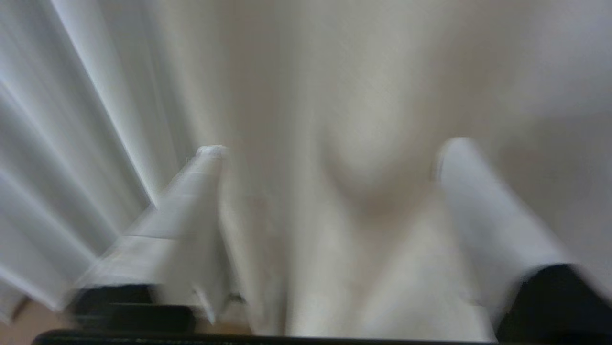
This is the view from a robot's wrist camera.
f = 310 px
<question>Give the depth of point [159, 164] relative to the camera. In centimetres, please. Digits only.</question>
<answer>49.0</answer>
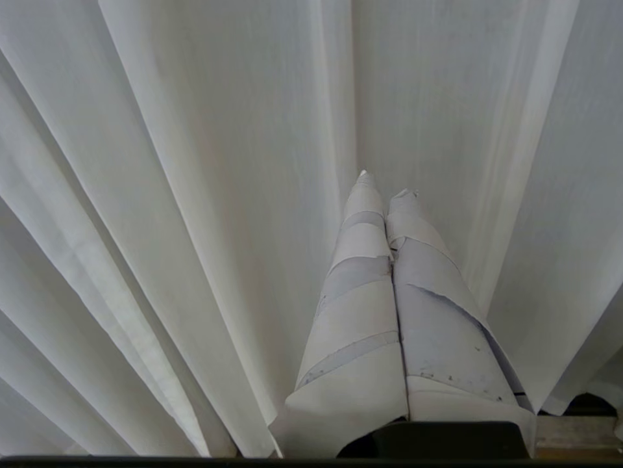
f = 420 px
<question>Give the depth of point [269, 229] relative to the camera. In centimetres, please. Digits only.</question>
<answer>53.5</answer>
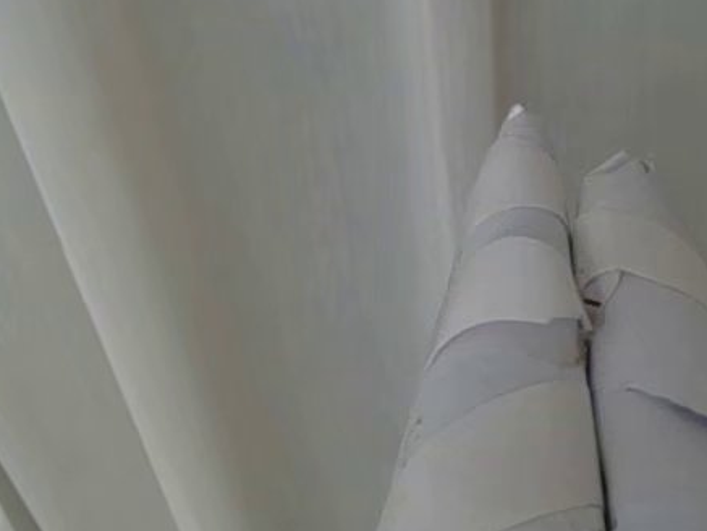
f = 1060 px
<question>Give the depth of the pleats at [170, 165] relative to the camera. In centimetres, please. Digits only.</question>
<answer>48.4</answer>
